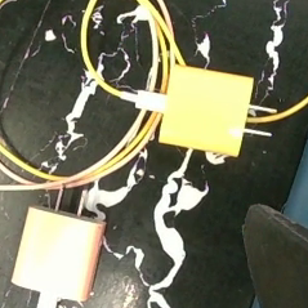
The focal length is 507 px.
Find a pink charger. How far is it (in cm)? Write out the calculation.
Pixel: (57, 254)
Opposite edges: (48, 296), (68, 213)
Apparent span = sqrt((68 - 48)^2 + (296 - 213)^2) = 85 px
True span: about 4.4 cm
Distance from the camera = focal length * true span / apparent span = 507 * 4.4 / 85 = 26.2 cm
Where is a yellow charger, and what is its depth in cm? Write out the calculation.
Pixel: (205, 109)
Opposite edges: (210, 151), (225, 73)
Apparent span = sqrt((225 - 210)^2 + (151 - 73)^2) = 79 px
True span: about 4.0 cm
Distance from the camera = focal length * true span / apparent span = 507 * 4.0 / 79 = 25.7 cm
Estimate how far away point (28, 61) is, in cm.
30.1
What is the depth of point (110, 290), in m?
0.29
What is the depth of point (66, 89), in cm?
29.7
